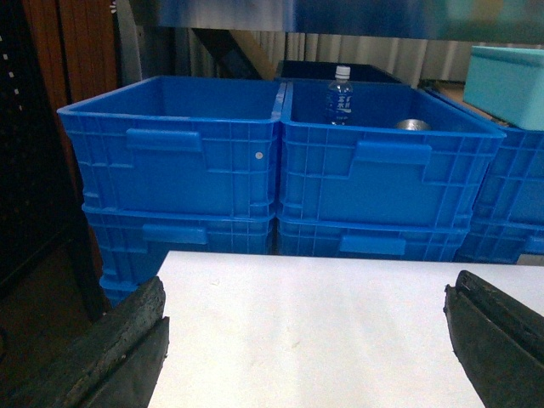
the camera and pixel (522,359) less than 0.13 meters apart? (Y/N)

Y

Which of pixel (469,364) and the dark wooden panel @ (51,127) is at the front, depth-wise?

Pixel (469,364) is closer to the camera.

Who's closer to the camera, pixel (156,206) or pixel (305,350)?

Pixel (305,350).

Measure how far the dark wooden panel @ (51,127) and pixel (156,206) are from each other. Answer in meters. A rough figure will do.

~0.60 meters

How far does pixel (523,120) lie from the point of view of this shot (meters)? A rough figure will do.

That's 0.49 meters.

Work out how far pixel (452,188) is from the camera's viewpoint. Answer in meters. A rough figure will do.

0.51 meters, roughly.

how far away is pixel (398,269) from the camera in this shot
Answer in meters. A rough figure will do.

I'd estimate 0.53 meters.

